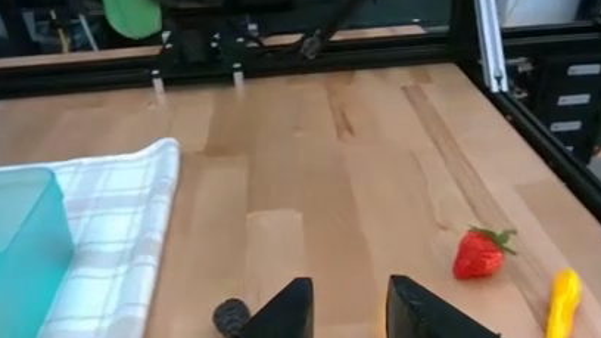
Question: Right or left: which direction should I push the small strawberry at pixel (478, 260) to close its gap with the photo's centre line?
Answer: Left.

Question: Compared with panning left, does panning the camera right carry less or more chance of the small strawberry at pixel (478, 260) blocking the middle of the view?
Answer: More.

